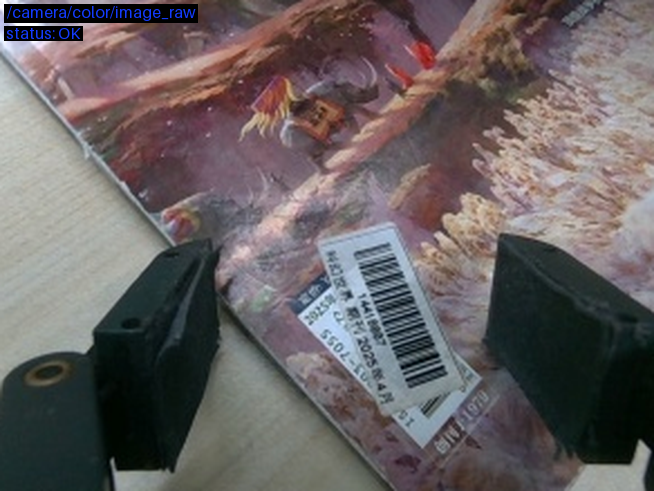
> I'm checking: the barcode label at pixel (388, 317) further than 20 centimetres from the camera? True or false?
false
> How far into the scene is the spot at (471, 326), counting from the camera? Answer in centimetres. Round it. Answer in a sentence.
The spot at (471, 326) sits about 11 centimetres away.
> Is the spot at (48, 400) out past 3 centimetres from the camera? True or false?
true
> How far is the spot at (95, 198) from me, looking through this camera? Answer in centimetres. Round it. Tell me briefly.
Looks like 12 centimetres.
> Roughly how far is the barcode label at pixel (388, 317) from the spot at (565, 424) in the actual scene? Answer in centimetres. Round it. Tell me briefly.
4 centimetres or so.
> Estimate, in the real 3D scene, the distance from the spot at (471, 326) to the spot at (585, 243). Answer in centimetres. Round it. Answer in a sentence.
That's roughly 4 centimetres.
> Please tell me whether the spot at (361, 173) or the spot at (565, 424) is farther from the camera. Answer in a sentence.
It's the spot at (361, 173).
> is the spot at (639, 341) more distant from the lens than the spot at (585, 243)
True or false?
false
